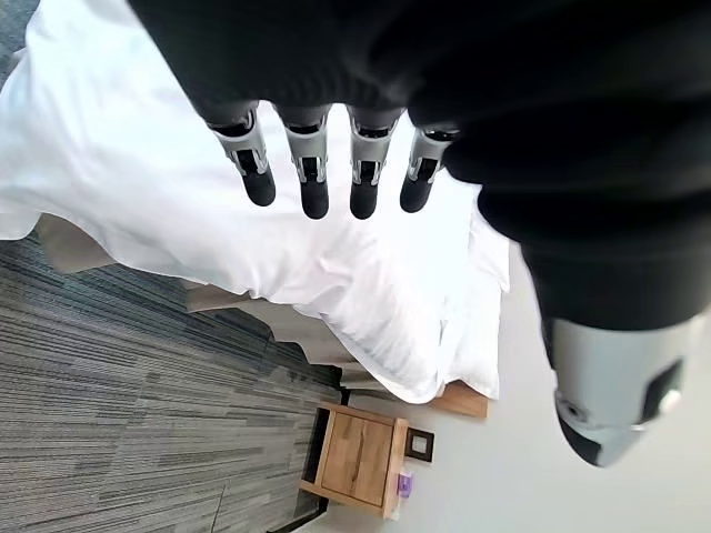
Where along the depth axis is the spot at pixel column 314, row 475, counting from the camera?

approx. 158.1 cm

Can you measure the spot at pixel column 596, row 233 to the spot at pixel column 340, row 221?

approx. 35.2 cm

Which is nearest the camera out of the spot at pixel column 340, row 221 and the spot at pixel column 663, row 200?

the spot at pixel column 663, row 200

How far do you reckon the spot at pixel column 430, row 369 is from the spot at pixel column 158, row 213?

approx. 89.9 cm

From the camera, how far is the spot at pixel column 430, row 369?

approx. 104.0 cm

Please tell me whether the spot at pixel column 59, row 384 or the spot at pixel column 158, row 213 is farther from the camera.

the spot at pixel column 59, row 384

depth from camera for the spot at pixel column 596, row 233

approx. 9.3 cm

